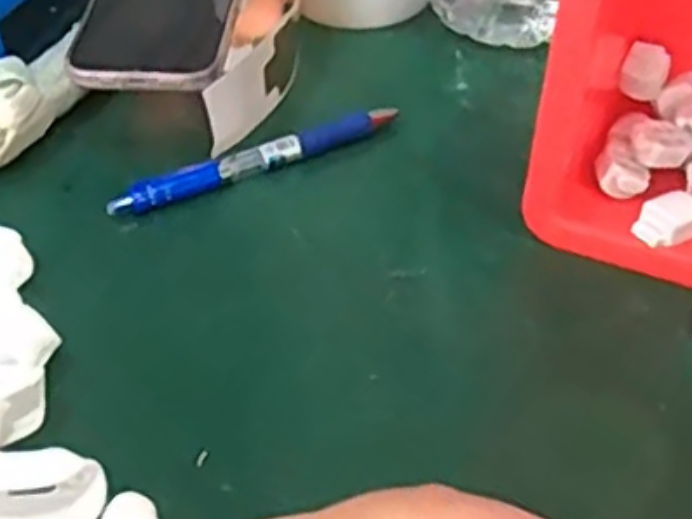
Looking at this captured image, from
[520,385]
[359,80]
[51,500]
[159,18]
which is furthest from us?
[159,18]

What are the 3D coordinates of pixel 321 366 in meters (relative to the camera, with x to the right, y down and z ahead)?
(-0.010, 0.041, 0.385)

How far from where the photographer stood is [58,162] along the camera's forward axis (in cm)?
47.2

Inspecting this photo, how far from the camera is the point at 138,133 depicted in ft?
1.605

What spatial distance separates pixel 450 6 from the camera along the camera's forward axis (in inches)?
21.65

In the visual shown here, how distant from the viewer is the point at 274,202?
0.456m

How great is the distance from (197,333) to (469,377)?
0.109 m

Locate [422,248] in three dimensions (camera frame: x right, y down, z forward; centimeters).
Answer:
(3.3, -0.5, 43.4)

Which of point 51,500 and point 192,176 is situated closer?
point 51,500

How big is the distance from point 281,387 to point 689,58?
225mm

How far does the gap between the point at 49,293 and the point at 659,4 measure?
281mm

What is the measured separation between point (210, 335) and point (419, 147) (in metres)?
0.152

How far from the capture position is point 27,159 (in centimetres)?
47.2

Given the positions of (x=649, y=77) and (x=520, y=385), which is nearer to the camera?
(x=520, y=385)

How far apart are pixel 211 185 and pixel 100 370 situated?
4.36 inches

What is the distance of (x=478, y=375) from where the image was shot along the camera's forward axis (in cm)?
38.2

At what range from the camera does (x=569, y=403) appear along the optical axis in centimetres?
37.4

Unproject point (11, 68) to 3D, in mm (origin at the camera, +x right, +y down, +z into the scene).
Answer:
(-162, -92, 468)

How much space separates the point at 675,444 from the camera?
0.361m

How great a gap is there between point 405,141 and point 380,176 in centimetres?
3.1

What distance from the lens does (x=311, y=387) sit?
377mm

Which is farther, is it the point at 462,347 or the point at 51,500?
the point at 462,347

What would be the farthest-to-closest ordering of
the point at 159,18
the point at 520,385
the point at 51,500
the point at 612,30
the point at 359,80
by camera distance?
1. the point at 159,18
2. the point at 359,80
3. the point at 612,30
4. the point at 520,385
5. the point at 51,500
